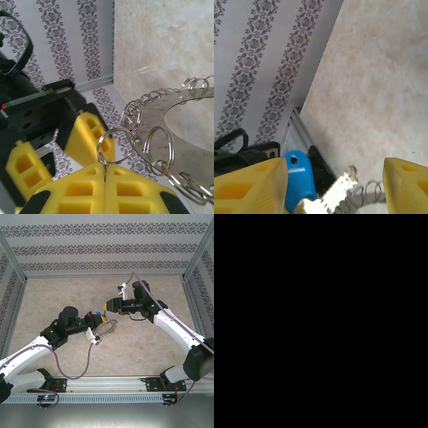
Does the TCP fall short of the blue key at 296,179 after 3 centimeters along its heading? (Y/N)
N.
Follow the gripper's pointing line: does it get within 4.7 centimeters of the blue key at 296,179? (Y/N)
Y.
